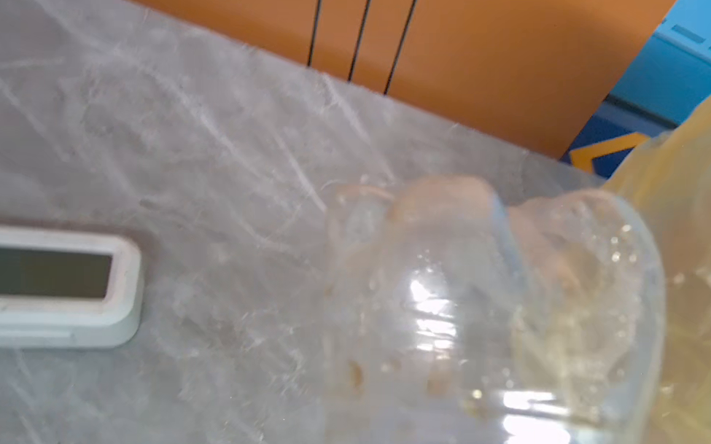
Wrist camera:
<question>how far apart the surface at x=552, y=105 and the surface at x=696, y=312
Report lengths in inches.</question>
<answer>roughly 14.4 inches</answer>
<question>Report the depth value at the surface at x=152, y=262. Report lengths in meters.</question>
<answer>roughly 0.349 meters</answer>
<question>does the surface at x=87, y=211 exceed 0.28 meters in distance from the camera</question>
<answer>yes</answer>
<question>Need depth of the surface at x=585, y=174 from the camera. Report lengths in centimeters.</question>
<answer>roughly 51.0 centimeters</answer>
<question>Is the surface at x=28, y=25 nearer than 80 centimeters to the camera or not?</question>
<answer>yes</answer>
